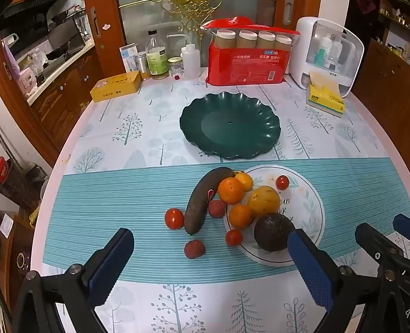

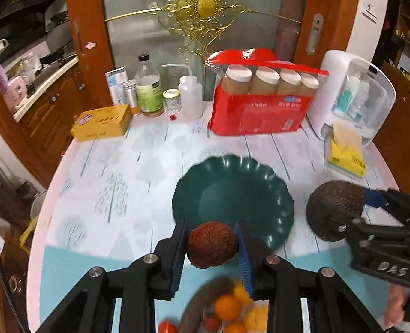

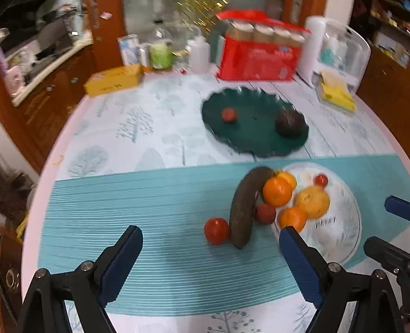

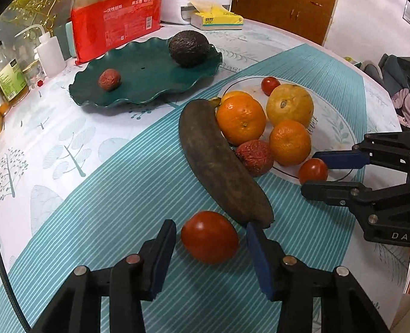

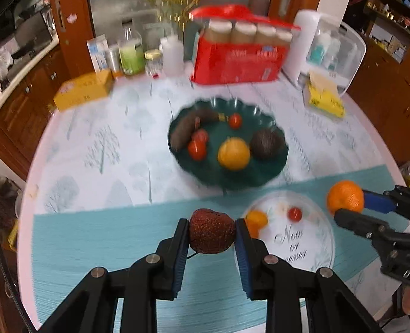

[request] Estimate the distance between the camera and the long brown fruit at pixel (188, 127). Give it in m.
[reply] 0.340 metres
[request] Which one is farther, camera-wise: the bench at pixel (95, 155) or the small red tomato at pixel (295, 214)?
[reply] the bench
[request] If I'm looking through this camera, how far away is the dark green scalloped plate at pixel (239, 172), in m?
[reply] 0.333 metres
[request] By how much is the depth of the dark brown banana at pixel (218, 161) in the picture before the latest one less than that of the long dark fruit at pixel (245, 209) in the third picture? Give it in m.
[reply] 0.107 metres
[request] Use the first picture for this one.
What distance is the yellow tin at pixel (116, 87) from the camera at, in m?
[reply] 0.551 metres
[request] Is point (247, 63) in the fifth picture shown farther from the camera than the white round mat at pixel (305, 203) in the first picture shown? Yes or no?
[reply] yes
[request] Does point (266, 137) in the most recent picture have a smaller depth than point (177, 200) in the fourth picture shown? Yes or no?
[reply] no
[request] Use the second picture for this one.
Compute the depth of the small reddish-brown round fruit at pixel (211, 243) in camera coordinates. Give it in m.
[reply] 0.099 metres
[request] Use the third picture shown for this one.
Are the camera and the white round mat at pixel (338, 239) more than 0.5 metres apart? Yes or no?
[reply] no
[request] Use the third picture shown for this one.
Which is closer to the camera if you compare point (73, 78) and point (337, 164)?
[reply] point (337, 164)
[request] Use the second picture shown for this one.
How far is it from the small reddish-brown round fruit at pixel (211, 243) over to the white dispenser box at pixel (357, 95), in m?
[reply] 0.648 metres
